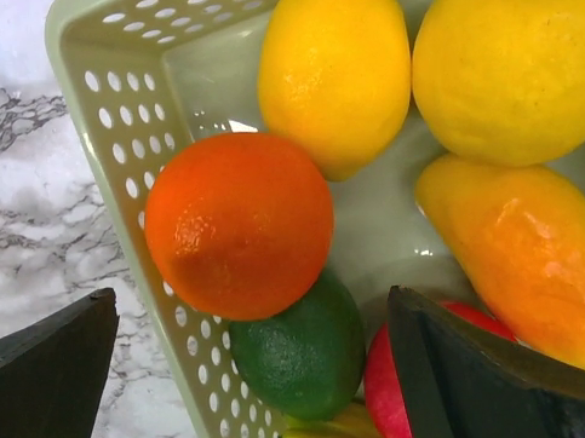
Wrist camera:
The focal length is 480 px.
width of the orange toy fruit near 240,207 in scene: 7.1 centimetres
the orange toy fruit near 240,207 depth: 16.3 centimetres
distant one of the pale green basket near 154,38, the lemon near 334,70: the pale green basket
